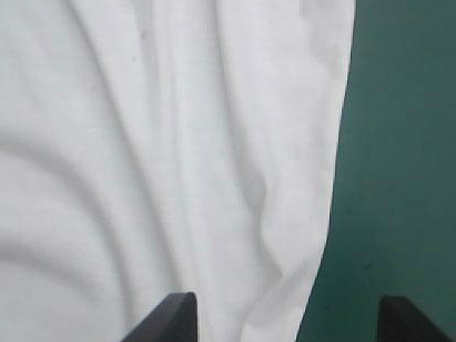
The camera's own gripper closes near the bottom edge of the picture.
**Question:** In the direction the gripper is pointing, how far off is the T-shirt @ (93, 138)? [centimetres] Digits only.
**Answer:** 20.2

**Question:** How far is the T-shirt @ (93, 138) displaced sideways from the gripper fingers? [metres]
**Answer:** 0.109 left

